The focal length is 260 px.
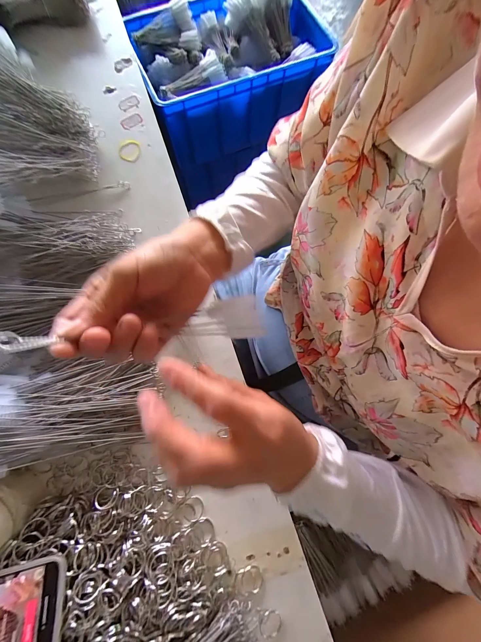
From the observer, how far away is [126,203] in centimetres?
41.0

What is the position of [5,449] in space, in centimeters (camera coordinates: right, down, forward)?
(-23.6, 12.9, 26.1)

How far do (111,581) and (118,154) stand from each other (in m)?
0.568

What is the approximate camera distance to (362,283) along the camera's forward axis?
0.662 feet

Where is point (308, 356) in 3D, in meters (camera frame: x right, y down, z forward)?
(0.082, 0.042, 0.314)

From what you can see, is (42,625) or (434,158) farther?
(42,625)

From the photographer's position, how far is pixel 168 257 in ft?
0.608

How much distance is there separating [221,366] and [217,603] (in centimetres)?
25.2

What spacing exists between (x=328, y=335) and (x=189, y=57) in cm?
105.3

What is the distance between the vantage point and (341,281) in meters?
0.223

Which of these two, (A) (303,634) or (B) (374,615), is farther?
(B) (374,615)

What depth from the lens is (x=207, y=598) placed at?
0.914ft

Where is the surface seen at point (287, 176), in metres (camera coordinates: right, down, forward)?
(0.050, -0.154, 0.277)

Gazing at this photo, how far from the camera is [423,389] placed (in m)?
0.192

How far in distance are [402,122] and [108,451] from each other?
42.0 cm

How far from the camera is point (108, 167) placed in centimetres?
40.7

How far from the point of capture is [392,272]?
0.186 m

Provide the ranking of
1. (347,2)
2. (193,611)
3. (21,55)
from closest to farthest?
(193,611) < (21,55) < (347,2)

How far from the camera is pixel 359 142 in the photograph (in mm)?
177

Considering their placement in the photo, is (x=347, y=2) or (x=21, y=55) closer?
(x=21, y=55)

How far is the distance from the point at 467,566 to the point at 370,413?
14.3cm

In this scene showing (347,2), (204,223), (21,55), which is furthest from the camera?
(347,2)

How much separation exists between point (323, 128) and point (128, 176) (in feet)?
1.083
